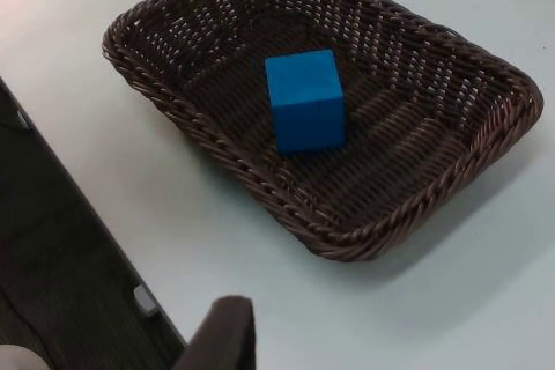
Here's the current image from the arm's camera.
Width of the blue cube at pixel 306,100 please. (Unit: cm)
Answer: 4.9 cm
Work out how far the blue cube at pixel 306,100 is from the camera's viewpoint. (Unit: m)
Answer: 0.474 m
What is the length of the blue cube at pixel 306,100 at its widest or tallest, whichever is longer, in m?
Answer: 0.069 m
